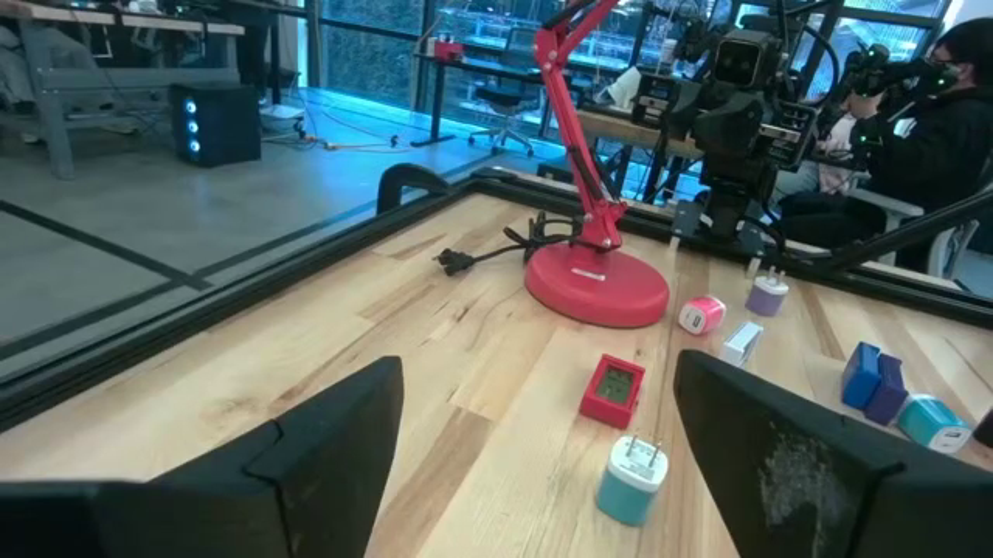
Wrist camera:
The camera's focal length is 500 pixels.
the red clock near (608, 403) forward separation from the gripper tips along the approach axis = 19.8 centimeters
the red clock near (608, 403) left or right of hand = right
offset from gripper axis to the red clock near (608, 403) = right: 6.3 centimeters; down: 13.8 centimeters
